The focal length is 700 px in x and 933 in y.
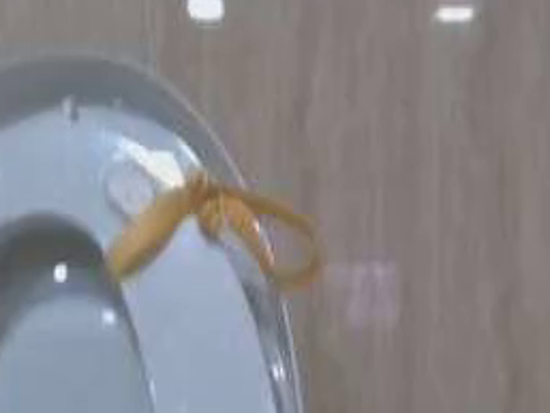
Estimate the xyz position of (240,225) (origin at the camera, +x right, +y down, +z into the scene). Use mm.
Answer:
(-22, 10, 457)

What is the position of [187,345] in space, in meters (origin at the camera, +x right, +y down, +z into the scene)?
(-0.056, 0.067, 0.443)

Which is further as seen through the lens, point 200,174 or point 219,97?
point 219,97

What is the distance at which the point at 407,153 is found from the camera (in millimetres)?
780

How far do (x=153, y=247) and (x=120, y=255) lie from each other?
21 mm

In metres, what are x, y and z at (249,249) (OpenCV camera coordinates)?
(-0.017, 0.022, 0.457)

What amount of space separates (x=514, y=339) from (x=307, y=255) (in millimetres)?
241

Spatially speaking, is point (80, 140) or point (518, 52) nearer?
point (80, 140)

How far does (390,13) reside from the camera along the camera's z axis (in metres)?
0.803

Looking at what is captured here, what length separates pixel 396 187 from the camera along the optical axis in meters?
0.776

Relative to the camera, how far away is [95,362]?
494mm

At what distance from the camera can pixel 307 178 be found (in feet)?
2.570

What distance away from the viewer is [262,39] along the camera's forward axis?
80.7 centimetres

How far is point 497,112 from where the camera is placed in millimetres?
779

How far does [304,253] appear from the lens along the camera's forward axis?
2.536 feet

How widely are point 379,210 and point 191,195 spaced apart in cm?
34.9

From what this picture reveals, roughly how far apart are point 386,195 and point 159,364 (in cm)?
39.7

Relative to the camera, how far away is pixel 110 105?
0.525m

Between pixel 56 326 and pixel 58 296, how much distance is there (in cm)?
1.6

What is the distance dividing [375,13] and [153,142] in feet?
1.254
